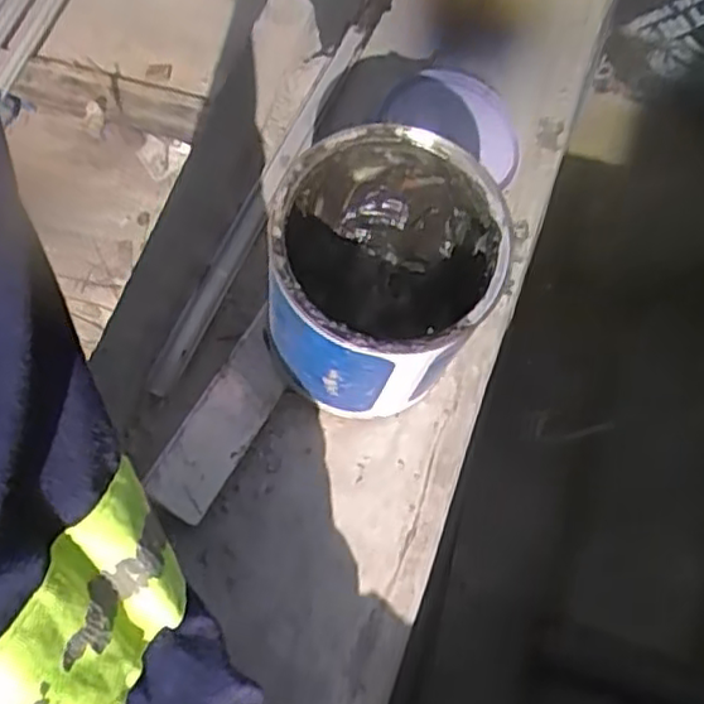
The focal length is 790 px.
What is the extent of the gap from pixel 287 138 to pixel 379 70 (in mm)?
71

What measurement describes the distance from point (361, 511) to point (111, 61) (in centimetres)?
186.9

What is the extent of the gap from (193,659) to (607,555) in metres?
1.313

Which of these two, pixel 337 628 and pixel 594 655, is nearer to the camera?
pixel 337 628

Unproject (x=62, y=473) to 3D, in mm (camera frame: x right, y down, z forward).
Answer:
(-78, 33, 214)

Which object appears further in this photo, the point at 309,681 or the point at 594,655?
the point at 594,655

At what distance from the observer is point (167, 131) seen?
1909mm

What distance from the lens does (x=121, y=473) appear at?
0.757 feet

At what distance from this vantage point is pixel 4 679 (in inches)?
7.49

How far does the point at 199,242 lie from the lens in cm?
46.7

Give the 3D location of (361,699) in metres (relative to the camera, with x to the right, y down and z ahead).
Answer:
(0.004, 0.165, 0.371)

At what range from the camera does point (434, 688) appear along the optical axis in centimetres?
134.5

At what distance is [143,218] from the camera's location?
1842 mm

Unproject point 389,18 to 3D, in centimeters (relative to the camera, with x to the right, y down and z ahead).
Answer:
(2.4, -21.6, 51.8)

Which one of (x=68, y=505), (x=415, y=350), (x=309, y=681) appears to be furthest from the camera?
(x=309, y=681)

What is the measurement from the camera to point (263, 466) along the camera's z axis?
1.397 feet

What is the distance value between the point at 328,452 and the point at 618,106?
48.97 inches

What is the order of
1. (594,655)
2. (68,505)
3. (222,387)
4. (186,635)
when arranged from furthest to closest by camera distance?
(594,655) → (222,387) → (186,635) → (68,505)

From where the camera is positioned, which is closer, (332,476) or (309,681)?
(309,681)

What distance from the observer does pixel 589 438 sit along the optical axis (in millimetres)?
1425

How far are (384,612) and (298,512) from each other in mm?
67

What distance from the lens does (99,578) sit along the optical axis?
0.735ft

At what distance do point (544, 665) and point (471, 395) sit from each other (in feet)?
3.512
